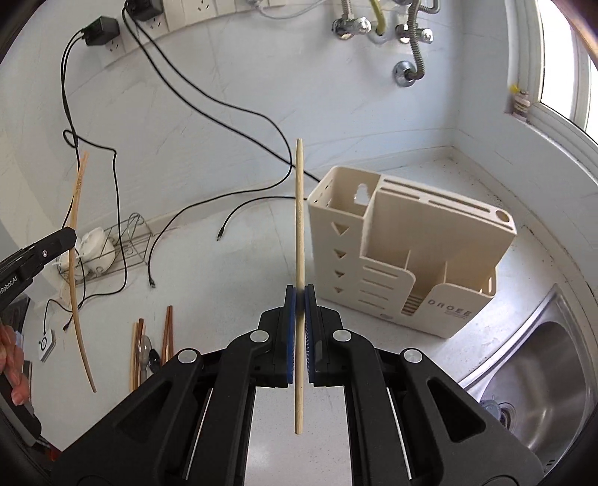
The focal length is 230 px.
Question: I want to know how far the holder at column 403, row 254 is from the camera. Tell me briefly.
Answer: Around 24.1 centimetres.

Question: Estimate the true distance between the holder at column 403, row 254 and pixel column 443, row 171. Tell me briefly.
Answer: Straight line: 43.4 centimetres.

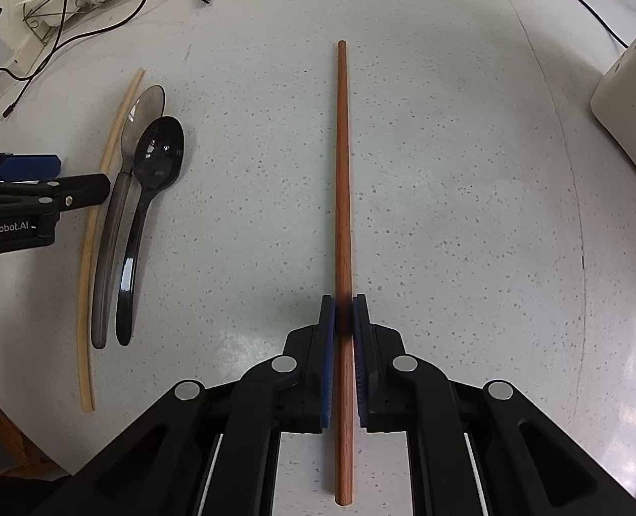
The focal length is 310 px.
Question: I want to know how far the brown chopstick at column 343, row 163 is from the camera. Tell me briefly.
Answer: Around 14.4 centimetres.

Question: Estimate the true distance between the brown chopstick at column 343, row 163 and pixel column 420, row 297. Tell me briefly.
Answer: Straight line: 7.2 centimetres.

